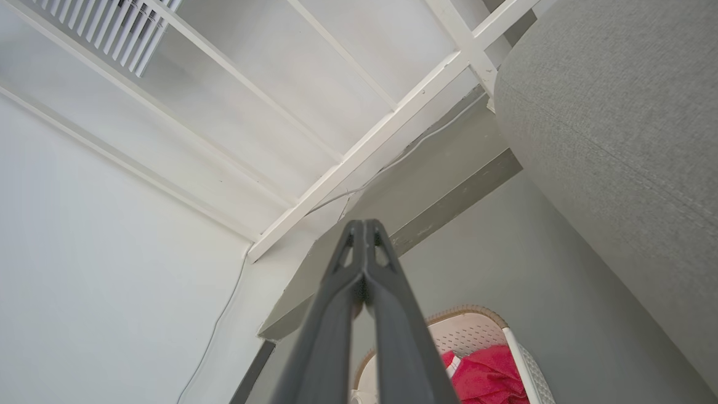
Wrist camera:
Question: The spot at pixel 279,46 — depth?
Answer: Somewhere near 33.3 inches.

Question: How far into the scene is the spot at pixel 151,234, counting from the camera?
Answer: Looks like 32.1 inches.

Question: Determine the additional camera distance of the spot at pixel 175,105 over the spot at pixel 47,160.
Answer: My estimate is 7.5 inches.

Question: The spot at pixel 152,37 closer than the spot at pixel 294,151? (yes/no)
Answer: yes

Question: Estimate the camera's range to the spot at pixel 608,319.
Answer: Roughly 15.7 inches.

